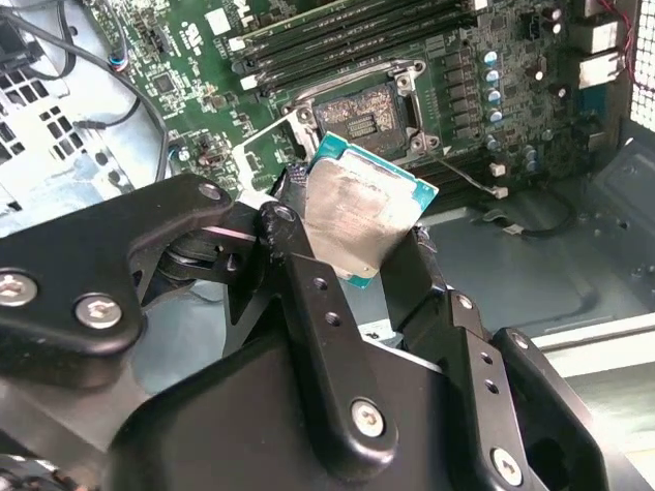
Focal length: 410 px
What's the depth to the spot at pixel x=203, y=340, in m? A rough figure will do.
~0.31 metres
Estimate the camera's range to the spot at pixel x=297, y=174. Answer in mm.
~137 millimetres
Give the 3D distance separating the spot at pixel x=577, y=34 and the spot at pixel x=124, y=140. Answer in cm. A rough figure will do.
~32 centimetres
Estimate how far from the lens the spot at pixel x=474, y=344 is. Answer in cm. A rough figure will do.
~10 centimetres
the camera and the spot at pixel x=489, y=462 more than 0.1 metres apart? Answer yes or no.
no
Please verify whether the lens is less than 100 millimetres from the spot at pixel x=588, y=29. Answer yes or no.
no
